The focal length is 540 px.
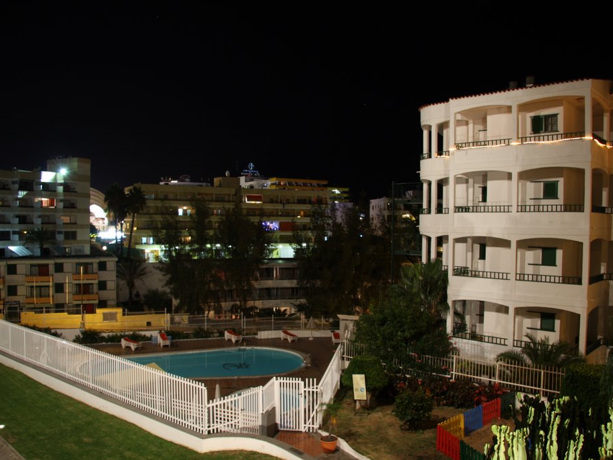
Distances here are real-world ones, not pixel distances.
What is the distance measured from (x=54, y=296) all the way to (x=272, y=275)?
18729 millimetres

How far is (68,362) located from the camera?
15.4 m

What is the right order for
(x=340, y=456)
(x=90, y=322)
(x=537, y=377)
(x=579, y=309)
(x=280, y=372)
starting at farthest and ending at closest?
(x=90, y=322), (x=280, y=372), (x=579, y=309), (x=537, y=377), (x=340, y=456)

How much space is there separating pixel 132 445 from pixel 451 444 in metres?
7.27

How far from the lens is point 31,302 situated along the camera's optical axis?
43.1 meters

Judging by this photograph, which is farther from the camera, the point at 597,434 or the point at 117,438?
the point at 117,438

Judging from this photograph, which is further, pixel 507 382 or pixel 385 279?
pixel 385 279

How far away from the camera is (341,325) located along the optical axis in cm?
2823

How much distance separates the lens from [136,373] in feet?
45.1

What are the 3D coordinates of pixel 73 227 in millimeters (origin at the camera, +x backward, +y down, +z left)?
(-67468, -250, 29402)

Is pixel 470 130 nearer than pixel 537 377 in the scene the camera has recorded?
No

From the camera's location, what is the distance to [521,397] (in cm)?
1600

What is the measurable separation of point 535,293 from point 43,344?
57.7 ft

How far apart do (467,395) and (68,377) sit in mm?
11822

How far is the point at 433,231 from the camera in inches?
995

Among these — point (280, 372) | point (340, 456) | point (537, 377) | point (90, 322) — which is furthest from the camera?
point (90, 322)

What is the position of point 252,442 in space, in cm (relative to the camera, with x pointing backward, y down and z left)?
(-1213, 482, 122)

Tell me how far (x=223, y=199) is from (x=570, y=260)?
203ft

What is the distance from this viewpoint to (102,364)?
14.5 m

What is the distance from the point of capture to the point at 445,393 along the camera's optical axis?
660 inches

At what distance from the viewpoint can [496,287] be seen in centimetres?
2171

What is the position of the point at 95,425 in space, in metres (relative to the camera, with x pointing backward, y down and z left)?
(-13.11, 4.78, 5.17)

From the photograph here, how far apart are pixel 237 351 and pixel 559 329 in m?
15.6
